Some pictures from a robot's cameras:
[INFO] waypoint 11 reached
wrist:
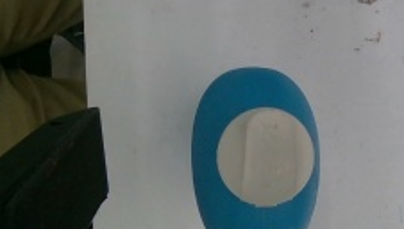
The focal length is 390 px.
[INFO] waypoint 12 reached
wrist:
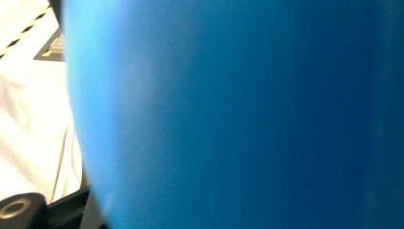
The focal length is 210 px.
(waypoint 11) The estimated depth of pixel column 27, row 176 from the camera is 7 centimetres.
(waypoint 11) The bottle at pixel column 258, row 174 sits 12 centimetres from the camera.
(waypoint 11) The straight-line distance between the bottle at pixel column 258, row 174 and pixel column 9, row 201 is 8 centimetres.
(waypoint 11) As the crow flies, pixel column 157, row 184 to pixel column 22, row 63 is 33 centimetres.
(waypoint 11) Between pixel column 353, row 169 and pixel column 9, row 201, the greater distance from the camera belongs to pixel column 353, row 169.
